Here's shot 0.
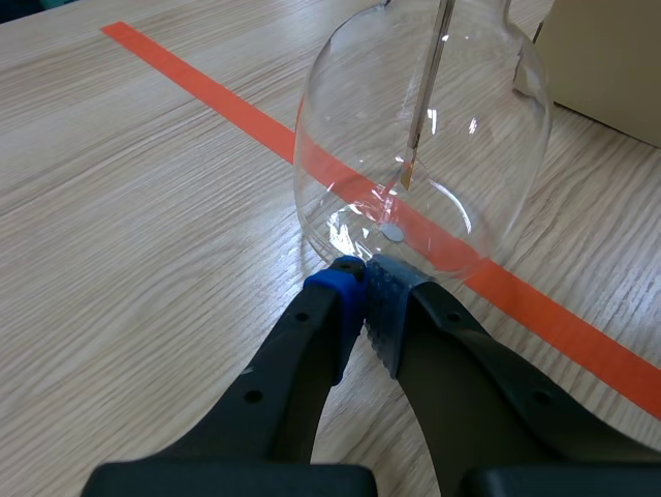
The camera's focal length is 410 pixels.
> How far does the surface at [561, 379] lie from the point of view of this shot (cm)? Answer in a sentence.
The distance from the camera to the surface at [561, 379] is 15.3 centimetres.
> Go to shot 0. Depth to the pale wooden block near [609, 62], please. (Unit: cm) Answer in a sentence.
The pale wooden block near [609, 62] is at a depth of 22.7 centimetres.
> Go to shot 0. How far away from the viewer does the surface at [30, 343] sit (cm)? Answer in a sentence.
The surface at [30, 343] has a depth from the camera of 16.0 centimetres.
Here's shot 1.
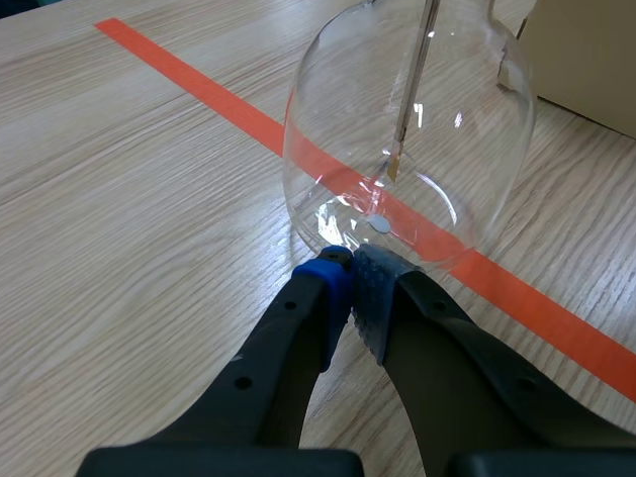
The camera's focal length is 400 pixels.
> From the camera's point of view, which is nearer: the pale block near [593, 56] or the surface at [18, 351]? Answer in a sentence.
Comparing the pale block near [593, 56] with the surface at [18, 351], the nearer to the camera is the surface at [18, 351].
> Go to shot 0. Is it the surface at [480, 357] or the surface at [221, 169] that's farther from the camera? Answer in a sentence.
Out of the surface at [480, 357] and the surface at [221, 169], the one further from the camera is the surface at [221, 169].
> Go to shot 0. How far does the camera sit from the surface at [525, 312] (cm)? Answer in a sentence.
Relative to the camera, the surface at [525, 312] sits at a depth of 17.0 centimetres.
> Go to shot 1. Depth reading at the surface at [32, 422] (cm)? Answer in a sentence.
The distance between the lens and the surface at [32, 422] is 13.9 centimetres.
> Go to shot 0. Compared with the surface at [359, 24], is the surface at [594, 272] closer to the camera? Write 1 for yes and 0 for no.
0
